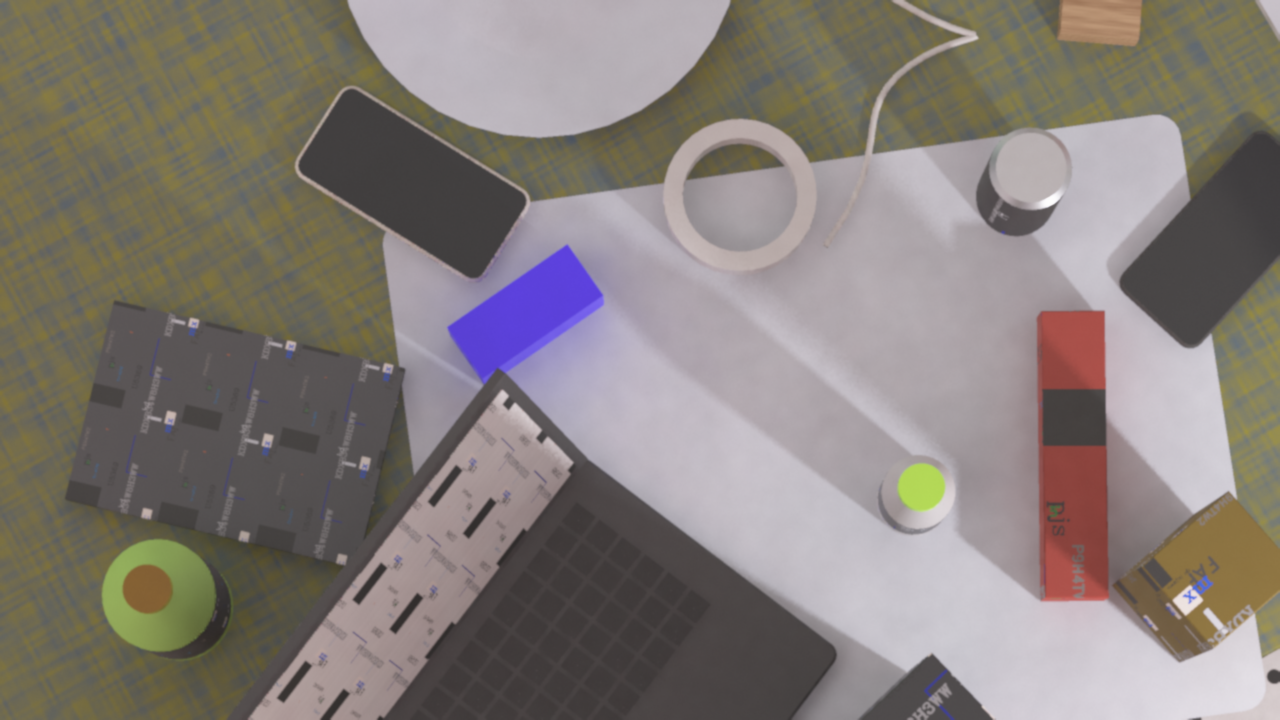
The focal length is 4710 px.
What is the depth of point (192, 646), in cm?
300.7
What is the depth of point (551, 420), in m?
3.02
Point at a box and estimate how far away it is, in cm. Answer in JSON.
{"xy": [1072, 456], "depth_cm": 307.6}
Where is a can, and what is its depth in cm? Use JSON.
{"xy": [1023, 181], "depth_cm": 299.9}
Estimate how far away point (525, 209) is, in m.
3.13
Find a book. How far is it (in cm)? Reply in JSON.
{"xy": [235, 433], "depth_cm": 310.7}
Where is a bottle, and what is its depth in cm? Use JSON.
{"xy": [915, 495], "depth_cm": 299.9}
